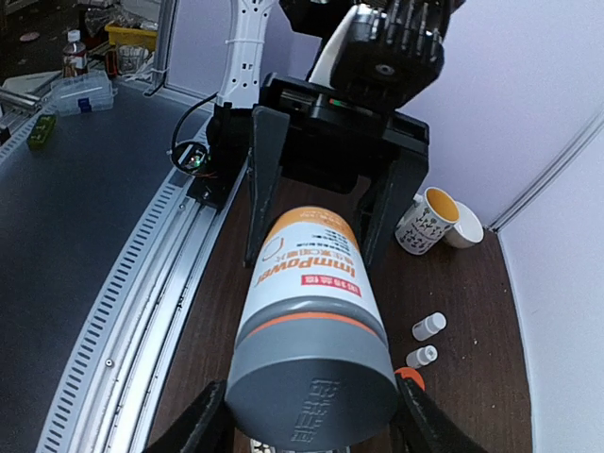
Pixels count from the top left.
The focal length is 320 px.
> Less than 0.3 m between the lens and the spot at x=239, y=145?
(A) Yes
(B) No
B
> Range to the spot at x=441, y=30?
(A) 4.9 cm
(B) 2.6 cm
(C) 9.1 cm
C
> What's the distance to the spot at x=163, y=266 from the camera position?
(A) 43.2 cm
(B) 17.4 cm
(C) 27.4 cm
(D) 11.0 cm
A
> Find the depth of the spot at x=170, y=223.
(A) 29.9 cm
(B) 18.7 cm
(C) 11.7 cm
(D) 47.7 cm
D
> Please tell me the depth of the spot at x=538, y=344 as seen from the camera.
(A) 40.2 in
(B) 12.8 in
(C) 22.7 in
C
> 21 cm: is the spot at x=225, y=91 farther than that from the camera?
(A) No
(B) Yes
B
